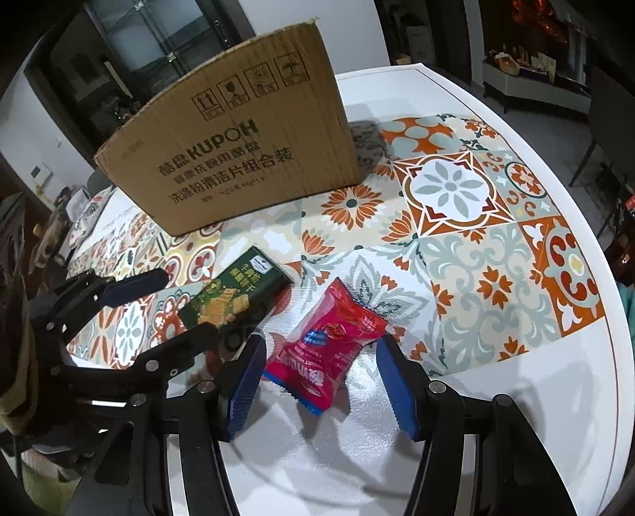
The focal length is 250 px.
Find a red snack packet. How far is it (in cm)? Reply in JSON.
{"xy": [330, 349], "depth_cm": 12.8}
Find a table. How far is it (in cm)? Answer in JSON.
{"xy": [496, 381], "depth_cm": 10.9}
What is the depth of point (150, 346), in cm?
20.1
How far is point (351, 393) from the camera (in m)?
0.14
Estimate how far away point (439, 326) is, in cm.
13.9
